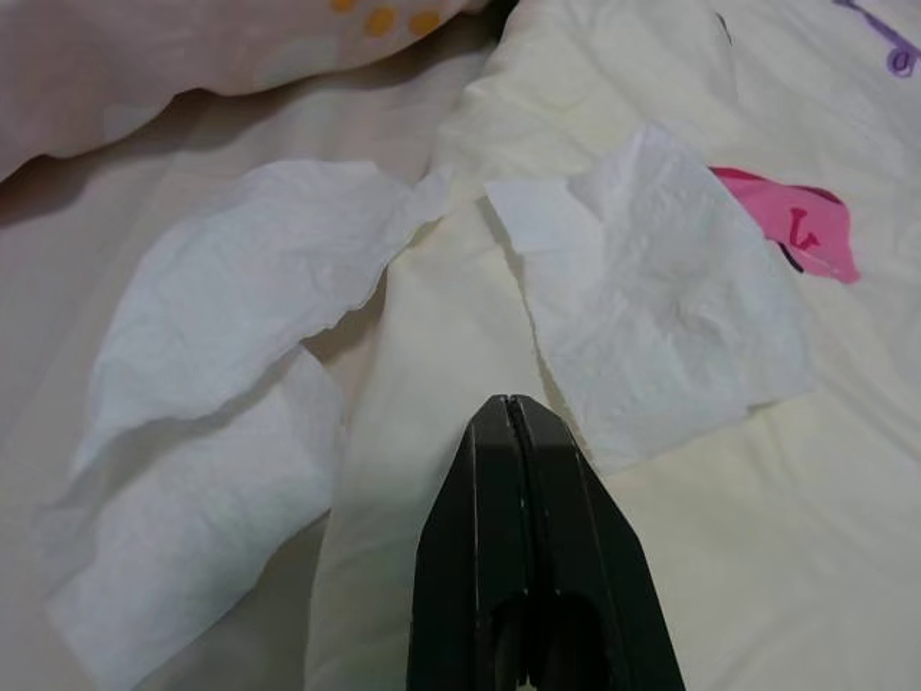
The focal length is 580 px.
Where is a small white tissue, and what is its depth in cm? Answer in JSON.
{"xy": [667, 313], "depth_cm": 15.1}
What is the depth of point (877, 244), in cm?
22.9
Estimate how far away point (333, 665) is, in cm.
11.3
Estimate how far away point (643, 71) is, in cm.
24.7
